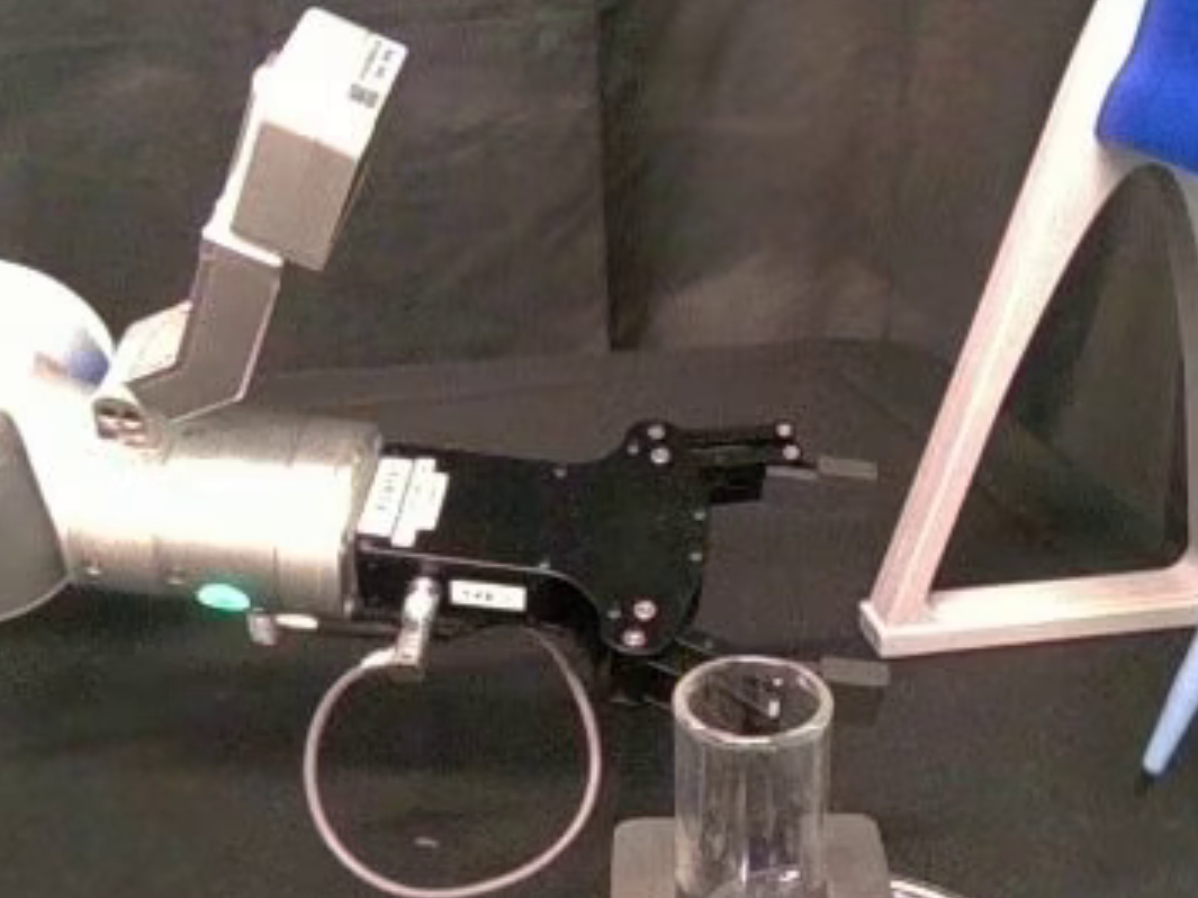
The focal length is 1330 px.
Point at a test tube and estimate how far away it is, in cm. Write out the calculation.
Position in the image: (764, 784)
Opposite edges: (679, 894), (825, 894)
Span in the image = 825 - 679 = 146 px
Real span ≈ 1.5 cm
Depth = focal length × real span / span in the image = 1330 × 1.5 / 146 = 13.7 cm
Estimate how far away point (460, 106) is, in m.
0.74
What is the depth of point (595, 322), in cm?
82.1
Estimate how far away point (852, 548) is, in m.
0.61
